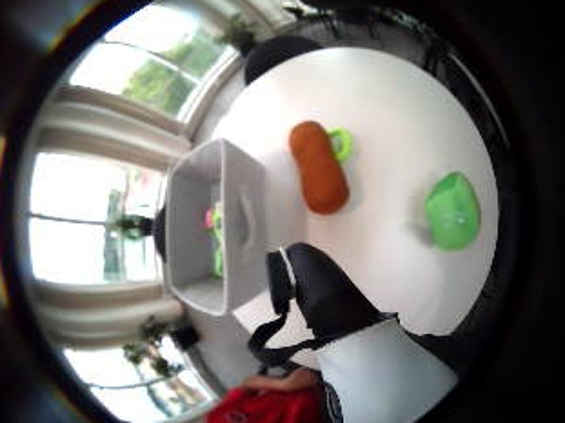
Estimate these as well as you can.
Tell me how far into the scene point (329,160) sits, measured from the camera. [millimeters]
It's about 245 millimeters away.
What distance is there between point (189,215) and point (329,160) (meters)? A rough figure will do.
My estimate is 0.38 meters.
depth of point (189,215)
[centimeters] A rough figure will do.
35 centimeters, roughly.
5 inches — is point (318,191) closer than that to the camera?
No
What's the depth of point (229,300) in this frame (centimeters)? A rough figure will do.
It's 20 centimeters away.
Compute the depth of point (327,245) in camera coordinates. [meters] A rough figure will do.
About 0.30 meters from the camera.
